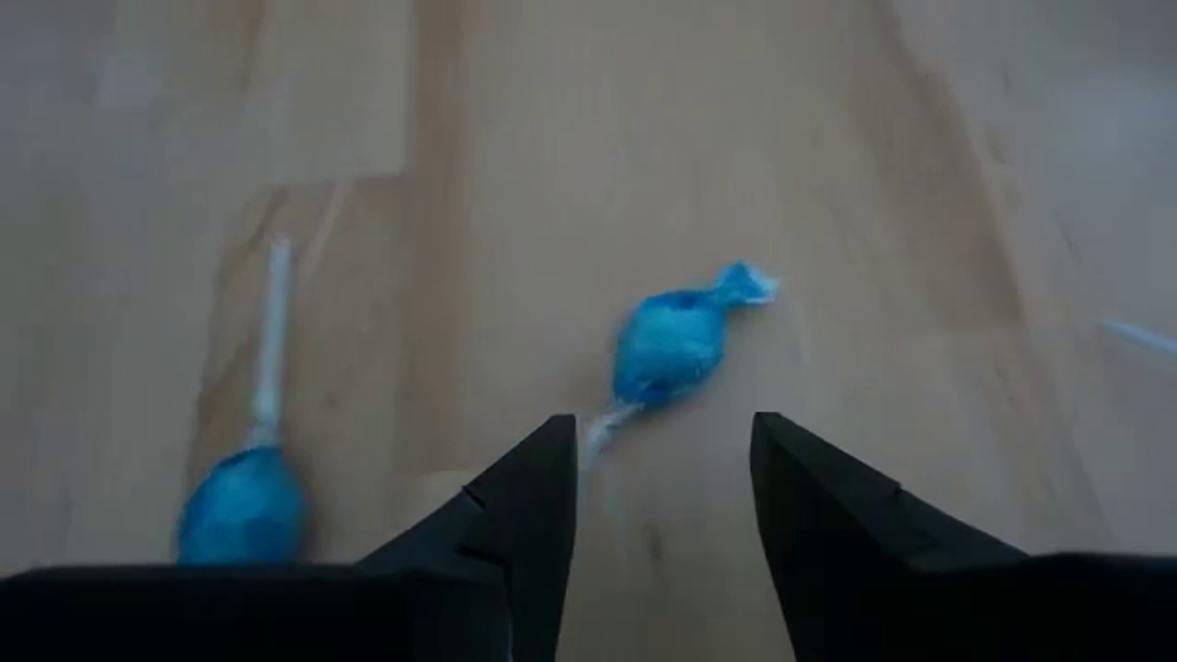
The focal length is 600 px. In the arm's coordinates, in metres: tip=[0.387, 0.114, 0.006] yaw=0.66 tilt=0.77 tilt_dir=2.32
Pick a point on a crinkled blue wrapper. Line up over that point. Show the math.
Crinkled blue wrapper: pixel (668, 357)
Where the gripper would land: (652, 453)
Offset right in the picture ≈ 0.004 m
Offset up in the picture ≈ 0.017 m
Picture right, in the arm's axes = (cos(yaw), sin(yaw)) = (cos(0.66), sin(0.66)) = (0.790, 0.613)
Picture up, in the arm's axes = (-sin(yaw), cos(yaw)) = (-0.613, 0.790)
Move = offset right * picture right + offset up * picture up = 0.004 * (0.790, 0.613) + 0.017 * (-0.613, 0.790) = (-0.007, 0.016) m
Goal = tip + move = (0.387, 0.114) + (-0.007, 0.016) = (0.380, 0.130) m
Length of the move = sqrt((-0.007)^2 + 0.016^2) = 0.017 m
Lined up before the move (within 0.02 m)? 0.017 < 0.02, so yes
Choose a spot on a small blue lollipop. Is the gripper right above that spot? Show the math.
Small blue lollipop: pixel (243, 521)
Where the gripper would land: (652, 453)
Offset right in the picture ≈ -0.074 m
Offset up in the picture ≈ -0.014 m
Picture right, in the arm's axes = (cos(yaw), sin(yaw)) = (cos(0.66), sin(0.66)) = (0.790, 0.613)
Picture up, in the arm's axes = (-sin(yaw), cos(yaw)) = (-0.613, 0.790)
Move = offset right * picture right + offset up * picture up = -0.074 * (0.790, 0.613) + (-0.014) * (-0.613, 0.790) = (-0.050, -0.056) m
Goal = tip + move = (0.387, 0.114) + (-0.050, -0.056) = (0.337, 0.058) m
Length of the move = sqrt((-0.050)^2 + (-0.056)^2) = 0.075 m
Lined up (within 0.02 m)? 0.075 >= 0.02, so no
